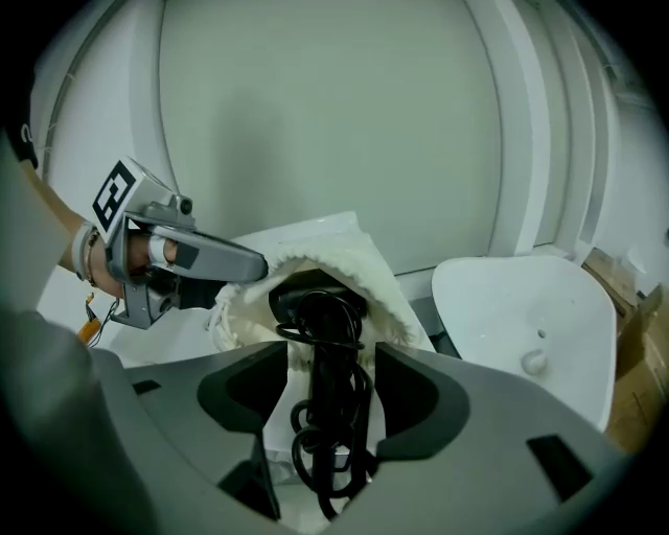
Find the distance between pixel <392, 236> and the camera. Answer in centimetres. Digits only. 67.3
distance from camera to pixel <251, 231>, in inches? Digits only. 25.1
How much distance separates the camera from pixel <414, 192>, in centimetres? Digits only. 57.3
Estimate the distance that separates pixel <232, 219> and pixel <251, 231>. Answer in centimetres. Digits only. 10.0
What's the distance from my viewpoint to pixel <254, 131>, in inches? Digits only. 17.2
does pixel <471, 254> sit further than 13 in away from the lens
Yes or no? Yes.
